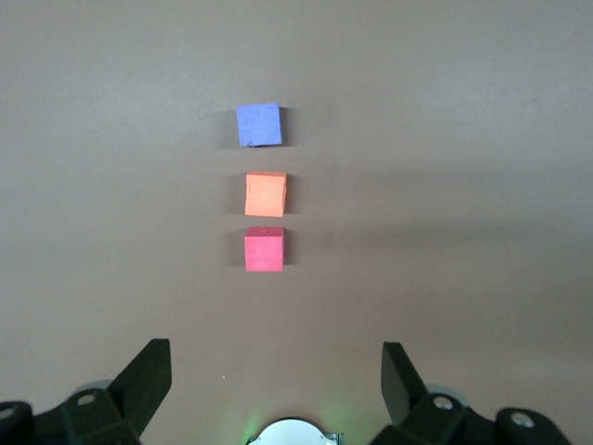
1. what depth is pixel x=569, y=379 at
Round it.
71 centimeters
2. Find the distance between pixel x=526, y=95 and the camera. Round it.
58 centimeters
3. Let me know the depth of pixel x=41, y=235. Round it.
63 centimeters
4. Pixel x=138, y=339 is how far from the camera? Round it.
68 centimeters
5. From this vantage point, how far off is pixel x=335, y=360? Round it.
69 centimeters
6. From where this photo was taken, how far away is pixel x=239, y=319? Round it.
67 centimeters
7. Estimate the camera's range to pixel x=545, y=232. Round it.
63 centimeters
